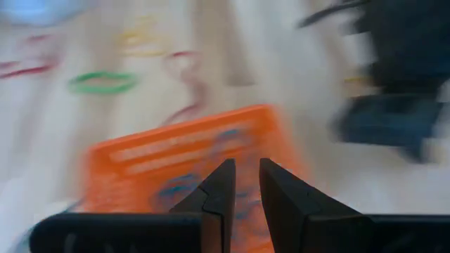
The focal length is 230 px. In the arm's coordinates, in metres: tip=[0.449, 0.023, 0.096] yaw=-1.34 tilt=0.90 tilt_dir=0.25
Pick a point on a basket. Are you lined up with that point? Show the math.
Basket: at (149, 166)
Spot straight below the gripper: (241, 211)
Error right in the picture ≈ -0.084 m
Error up in the picture ≈ 0.037 m
Picture right, in the arm's axes = (cos(yaw), sin(yaw)) = (cos(-1.34), sin(-1.34)) = (0.229, -0.973)
Picture up, in the arm's axes = (-sin(yaw), cos(yaw)) = (0.973, 0.229)
Move = error right × picture right + error up × picture up = -0.084 × (0.229, -0.973) + 0.037 × (0.973, 0.229) = (0.017, 0.090) m
Target = tip + move = (0.449, 0.023) + (0.017, 0.090) = (0.466, 0.113) m
Distance to move = √(0.017² + 0.090²) = 0.092 m
Lined up (within 0.02 m)? 0.092 ≥ 0.02, so no
